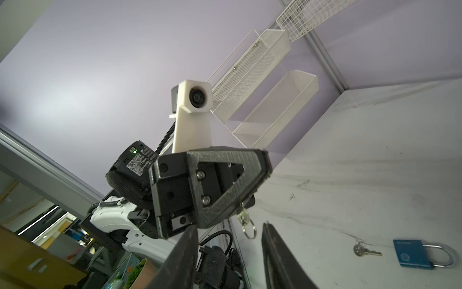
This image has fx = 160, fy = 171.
<question>Suppose a sound pulse were emitted from the camera. Which would it hit sooner, the small silver key at pixel [242, 212] or the blue padlock at pixel [412, 254]?</question>
<answer>The small silver key.</answer>
<question>If someone said the camera shows the blue padlock at pixel [412, 254] on the gripper's left, would you agree or disagree?</question>
<answer>Disagree.</answer>
<question>If the blue padlock at pixel [412, 254] slid into the small silver key at pixel [242, 212], which way would the small silver key at pixel [242, 212] get knocked from the camera's view, left or right?</question>
<answer>Left.</answer>
<question>If the camera fired its flash, would the blue padlock at pixel [412, 254] catch less of that light than the small silver key at pixel [242, 212]?</question>
<answer>Yes.</answer>
